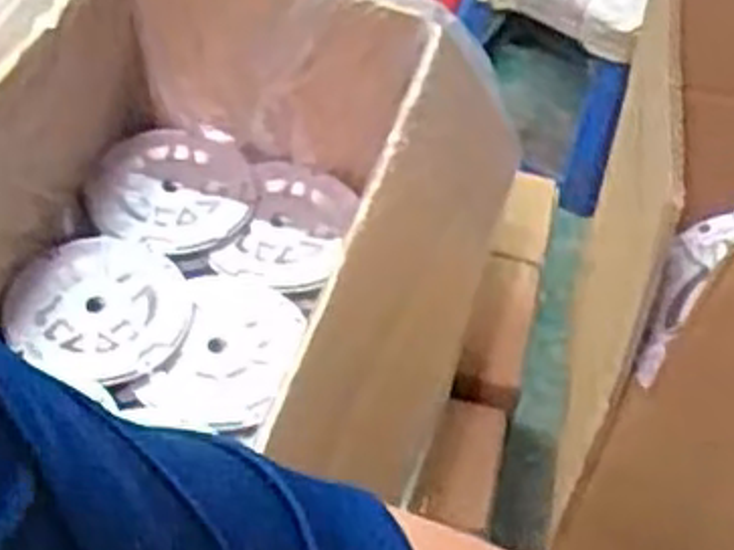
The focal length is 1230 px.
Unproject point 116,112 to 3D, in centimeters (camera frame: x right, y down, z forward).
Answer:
(-21.2, -13.8, 103.4)

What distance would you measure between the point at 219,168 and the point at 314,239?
0.100 meters

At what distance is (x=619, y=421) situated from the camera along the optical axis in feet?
2.190

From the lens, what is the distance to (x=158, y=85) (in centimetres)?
100.8

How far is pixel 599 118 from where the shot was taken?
1.858 meters

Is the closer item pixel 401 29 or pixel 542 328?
pixel 401 29

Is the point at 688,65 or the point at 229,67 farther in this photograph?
the point at 229,67

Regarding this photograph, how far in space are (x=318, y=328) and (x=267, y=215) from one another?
0.293 metres

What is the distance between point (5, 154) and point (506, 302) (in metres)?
0.408

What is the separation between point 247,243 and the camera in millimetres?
975

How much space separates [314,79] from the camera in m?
0.960

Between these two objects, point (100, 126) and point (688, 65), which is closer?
point (688, 65)

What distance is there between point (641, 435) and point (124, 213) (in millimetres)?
481

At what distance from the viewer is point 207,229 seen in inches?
38.30

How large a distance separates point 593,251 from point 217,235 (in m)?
0.975

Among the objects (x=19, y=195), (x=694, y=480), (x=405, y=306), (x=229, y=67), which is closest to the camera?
(x=694, y=480)

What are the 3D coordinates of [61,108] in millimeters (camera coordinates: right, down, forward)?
(-258, -141, 1027)

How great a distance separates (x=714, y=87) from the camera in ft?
2.594

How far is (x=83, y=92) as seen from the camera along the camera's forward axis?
3.336 ft

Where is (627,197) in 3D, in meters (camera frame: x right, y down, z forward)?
(0.372, -0.111, 1.823)

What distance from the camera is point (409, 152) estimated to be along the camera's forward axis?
0.825m

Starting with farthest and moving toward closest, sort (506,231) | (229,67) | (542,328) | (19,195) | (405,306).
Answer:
(542,328) → (506,231) → (229,67) → (19,195) → (405,306)

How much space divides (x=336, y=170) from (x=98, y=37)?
0.228 metres
